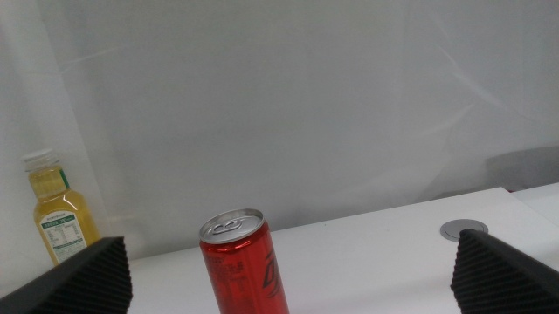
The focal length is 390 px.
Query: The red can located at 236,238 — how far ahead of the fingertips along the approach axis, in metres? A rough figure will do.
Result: I'd say 0.16 metres.
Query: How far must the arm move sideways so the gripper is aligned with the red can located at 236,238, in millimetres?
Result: About 38 millimetres left, I think.
